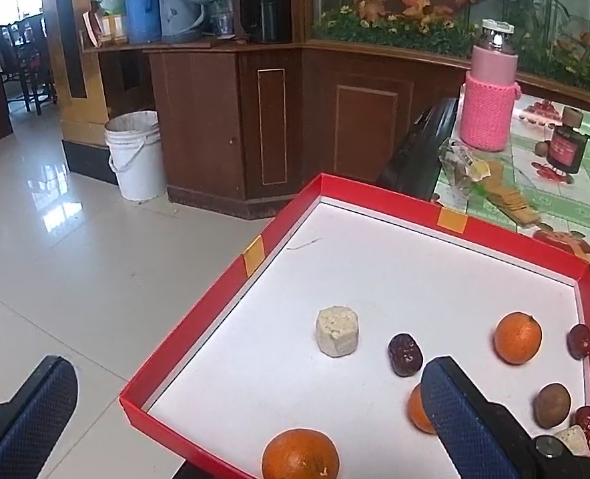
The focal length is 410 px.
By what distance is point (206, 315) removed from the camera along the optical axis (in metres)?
0.236

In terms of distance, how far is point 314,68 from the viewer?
141.8 centimetres

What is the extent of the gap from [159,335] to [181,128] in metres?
0.861

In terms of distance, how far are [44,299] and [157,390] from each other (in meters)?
1.376

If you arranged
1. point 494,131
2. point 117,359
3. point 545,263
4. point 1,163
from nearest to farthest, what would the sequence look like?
point 545,263 → point 494,131 → point 117,359 → point 1,163

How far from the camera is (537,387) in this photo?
22.0 centimetres

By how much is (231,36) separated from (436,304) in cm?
145.3

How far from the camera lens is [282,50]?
4.538ft

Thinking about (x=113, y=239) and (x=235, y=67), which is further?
(x=113, y=239)

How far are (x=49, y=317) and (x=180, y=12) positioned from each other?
1.201 meters

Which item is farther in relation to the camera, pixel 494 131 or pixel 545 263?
pixel 494 131

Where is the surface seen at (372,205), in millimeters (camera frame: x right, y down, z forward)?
(67, -29, 354)

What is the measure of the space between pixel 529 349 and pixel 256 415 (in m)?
0.169

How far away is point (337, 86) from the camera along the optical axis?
1.425 m

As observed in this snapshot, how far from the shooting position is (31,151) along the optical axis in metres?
2.438

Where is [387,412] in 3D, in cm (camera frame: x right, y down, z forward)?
(5.2, 9.4, 20.8)

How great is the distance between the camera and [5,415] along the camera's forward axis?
0.065 meters

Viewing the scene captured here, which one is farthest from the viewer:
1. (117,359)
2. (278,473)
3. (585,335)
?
(117,359)

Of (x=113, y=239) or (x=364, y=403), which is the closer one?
(x=364, y=403)

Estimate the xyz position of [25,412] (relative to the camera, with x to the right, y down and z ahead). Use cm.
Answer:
(-5.7, 3.8, 6.8)

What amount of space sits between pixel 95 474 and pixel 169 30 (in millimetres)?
1487

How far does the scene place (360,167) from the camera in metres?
1.575

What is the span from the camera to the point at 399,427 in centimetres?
20.1
